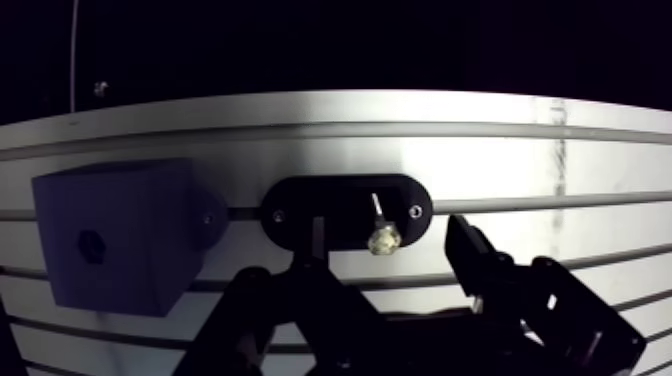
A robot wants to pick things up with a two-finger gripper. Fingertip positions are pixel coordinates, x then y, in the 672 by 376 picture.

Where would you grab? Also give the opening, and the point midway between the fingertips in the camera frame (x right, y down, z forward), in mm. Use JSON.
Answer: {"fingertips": [[351, 170], [367, 275]], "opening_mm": 63, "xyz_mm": [22, 19, 217]}

